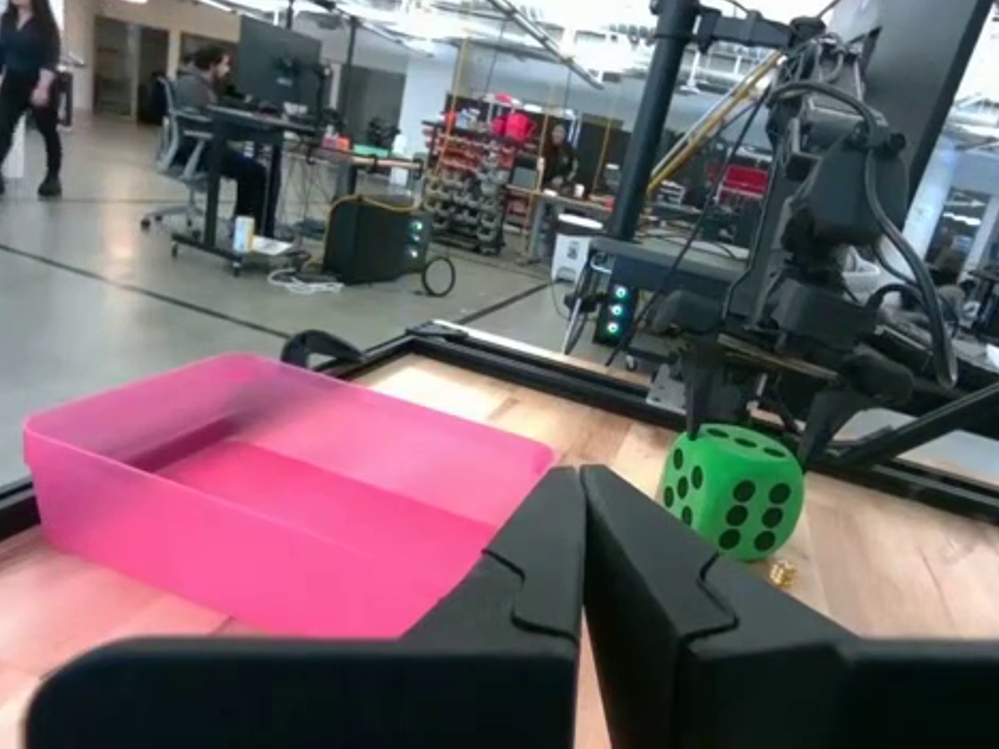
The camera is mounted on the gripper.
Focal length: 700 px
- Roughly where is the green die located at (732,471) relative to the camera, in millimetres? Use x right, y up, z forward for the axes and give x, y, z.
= 136, -64, 437
